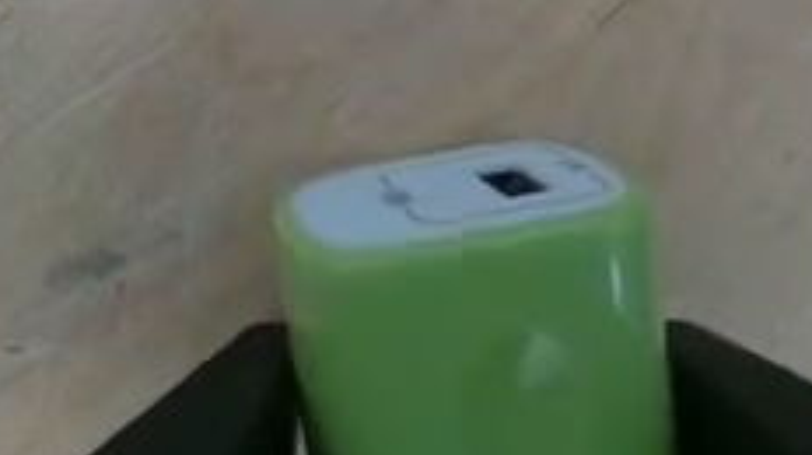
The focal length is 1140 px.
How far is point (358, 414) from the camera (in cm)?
8.4
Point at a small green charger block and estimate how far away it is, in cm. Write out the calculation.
Position in the image: (463, 253)
Edge pixels: (307, 430), (668, 378)
Apparent span = √((668 − 307)² + (430 − 378)²) = 365 px
Actual span ≈ 2.8 cm
Depth = focal length × actual span ÷ apparent span = 1140 × 2.8 ÷ 365 = 8.7 cm
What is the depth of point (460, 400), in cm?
8.3
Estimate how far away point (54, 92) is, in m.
0.103
